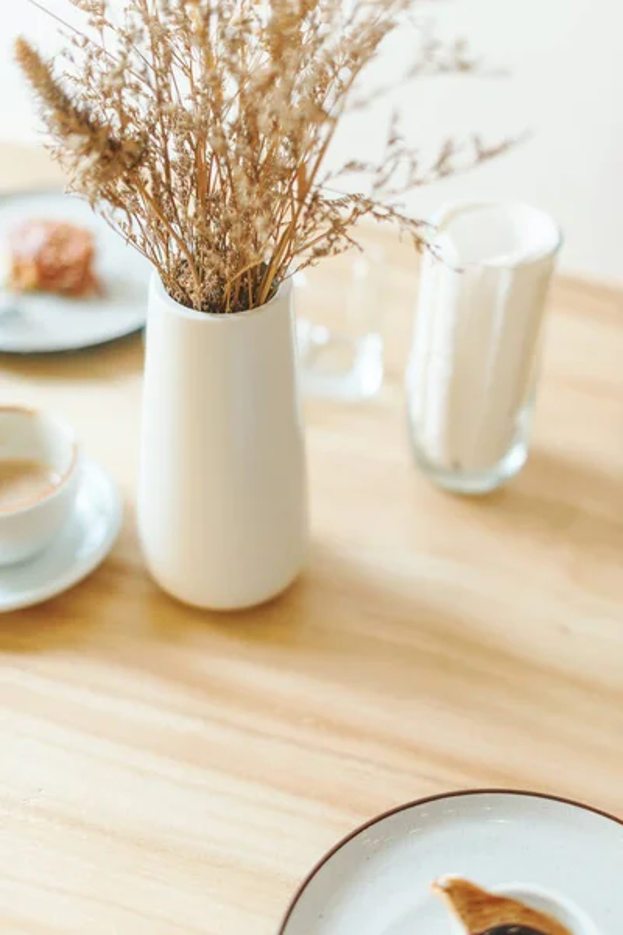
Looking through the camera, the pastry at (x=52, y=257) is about 1170 millimetres away.
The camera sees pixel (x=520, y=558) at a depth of 1011 millimetres.
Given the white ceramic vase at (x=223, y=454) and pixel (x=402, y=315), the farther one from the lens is pixel (x=402, y=315).
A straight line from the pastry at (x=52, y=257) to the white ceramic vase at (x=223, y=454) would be 337 millimetres long.
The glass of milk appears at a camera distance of 996 millimetres.
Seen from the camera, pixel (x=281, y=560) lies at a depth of 946 millimetres.
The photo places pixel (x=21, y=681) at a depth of 923 millimetres.
